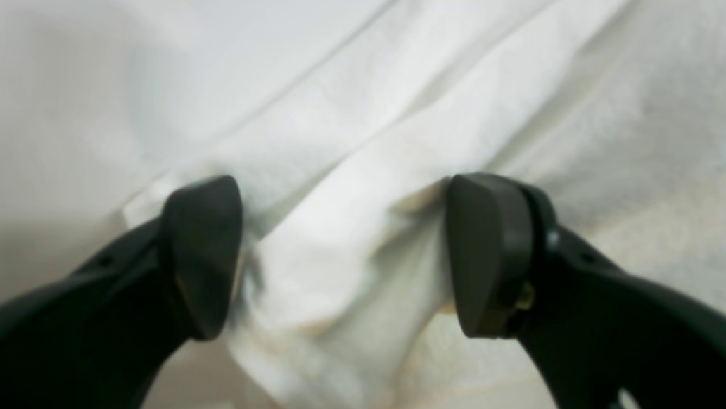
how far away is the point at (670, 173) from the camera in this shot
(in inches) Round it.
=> about 5in
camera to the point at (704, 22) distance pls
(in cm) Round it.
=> about 11cm
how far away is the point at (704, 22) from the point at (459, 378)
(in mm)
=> about 135mm
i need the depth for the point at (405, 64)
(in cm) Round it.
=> about 13cm
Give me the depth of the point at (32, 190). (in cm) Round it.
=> about 17cm
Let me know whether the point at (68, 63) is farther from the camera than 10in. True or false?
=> false
